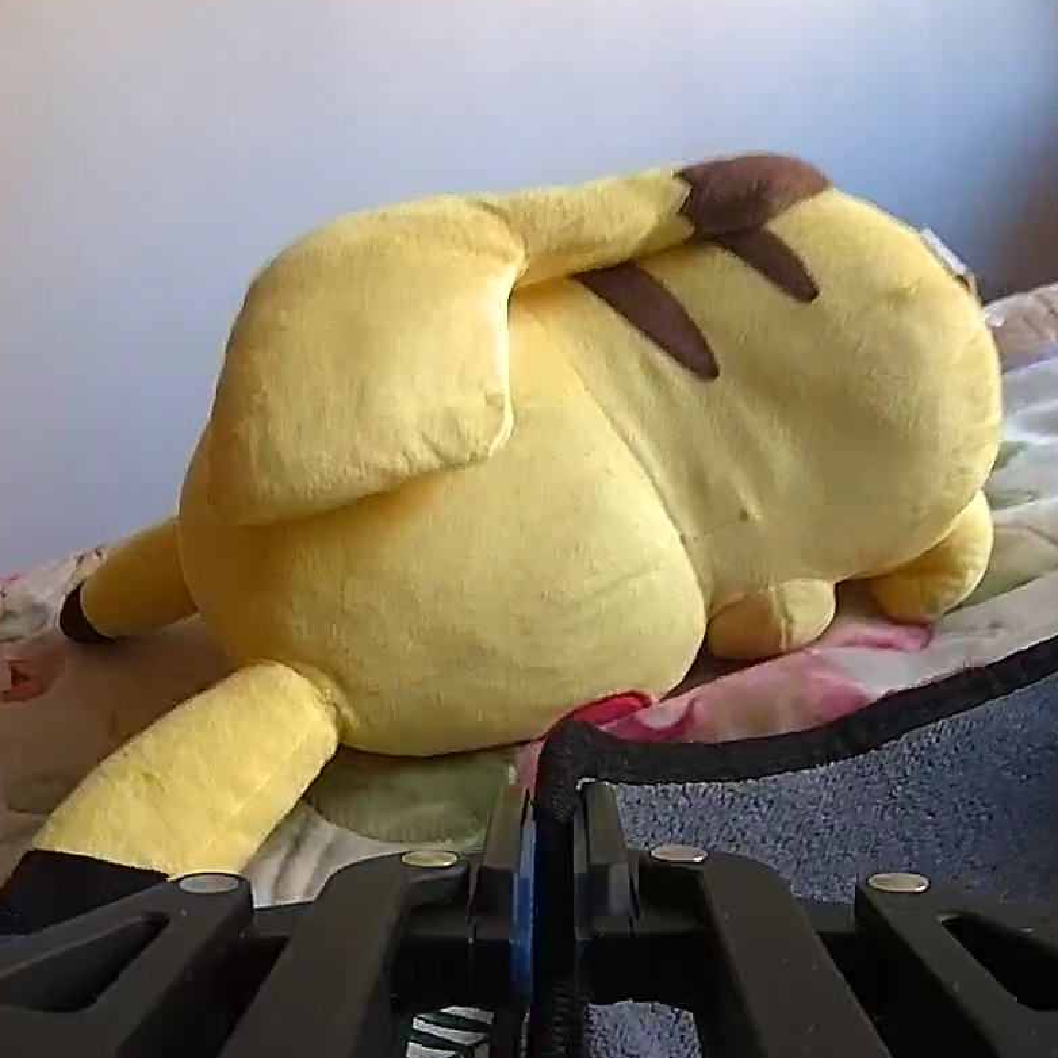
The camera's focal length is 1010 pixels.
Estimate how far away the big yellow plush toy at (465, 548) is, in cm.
41.5
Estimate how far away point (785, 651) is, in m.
0.446
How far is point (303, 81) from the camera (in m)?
1.225
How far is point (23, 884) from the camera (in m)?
0.299
